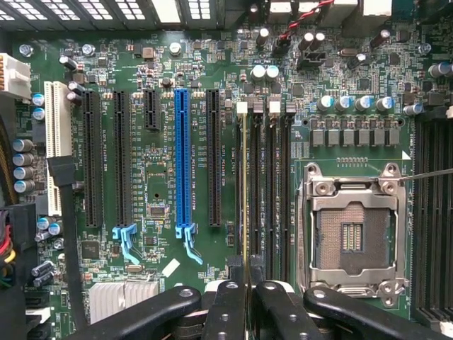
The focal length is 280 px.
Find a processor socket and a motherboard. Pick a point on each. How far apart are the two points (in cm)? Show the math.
Processor socket: at (351, 217), depth: about 19.1 cm
Motherboard: at (219, 145), depth: about 18.8 cm
Offset across the image: about 10.3 cm
Depth offset = 19.1 - 18.8 = 0.3 cm
Straight-line distance = sqrt(offset across the image^2 + depth offset^2) = sqrt(10.3^2 + 0.3^2) = 10.3 cm
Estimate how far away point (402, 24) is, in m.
0.189
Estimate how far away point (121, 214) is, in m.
0.185
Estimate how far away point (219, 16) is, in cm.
17.4
